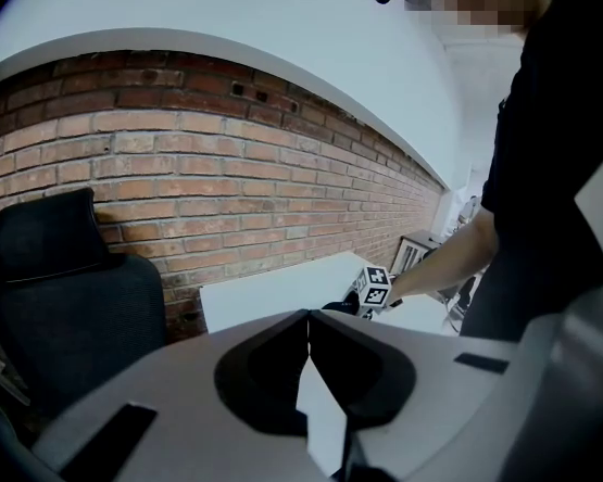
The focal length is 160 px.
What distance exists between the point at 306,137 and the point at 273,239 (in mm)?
409

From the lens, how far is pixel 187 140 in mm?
340

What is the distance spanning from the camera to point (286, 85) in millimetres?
408

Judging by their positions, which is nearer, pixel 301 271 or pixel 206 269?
pixel 206 269

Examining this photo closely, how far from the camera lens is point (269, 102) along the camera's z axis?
412 millimetres

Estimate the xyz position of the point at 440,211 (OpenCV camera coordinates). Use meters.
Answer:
(2.366, -0.481, 2.271)

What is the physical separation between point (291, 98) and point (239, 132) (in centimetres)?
22.4

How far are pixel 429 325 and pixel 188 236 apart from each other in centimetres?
89.0

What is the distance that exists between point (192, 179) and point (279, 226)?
342 millimetres

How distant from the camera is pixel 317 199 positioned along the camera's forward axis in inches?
27.04

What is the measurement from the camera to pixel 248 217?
1.765 ft

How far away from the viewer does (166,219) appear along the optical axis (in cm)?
38.7

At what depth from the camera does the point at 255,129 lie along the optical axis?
16.99 inches

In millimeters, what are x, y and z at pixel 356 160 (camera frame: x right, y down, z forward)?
(276, -400, 735)

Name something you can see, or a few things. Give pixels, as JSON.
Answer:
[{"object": "black office chair", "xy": [62, 303]}]

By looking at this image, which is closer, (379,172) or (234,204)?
(234,204)

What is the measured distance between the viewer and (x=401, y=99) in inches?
21.64

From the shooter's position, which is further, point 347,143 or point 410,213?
point 410,213
